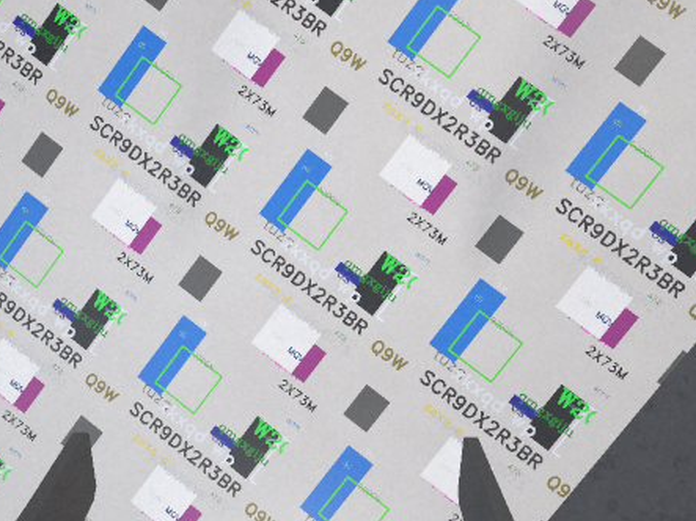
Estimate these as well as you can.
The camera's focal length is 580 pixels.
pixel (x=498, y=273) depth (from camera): 0.150 metres
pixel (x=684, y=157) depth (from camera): 0.146 metres
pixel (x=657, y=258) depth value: 0.149 metres
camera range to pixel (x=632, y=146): 0.146 metres
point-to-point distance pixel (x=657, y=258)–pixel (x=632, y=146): 0.028 metres
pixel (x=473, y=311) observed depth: 0.151 metres
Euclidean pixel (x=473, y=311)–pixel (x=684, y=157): 0.063 metres
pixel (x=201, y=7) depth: 0.146 metres
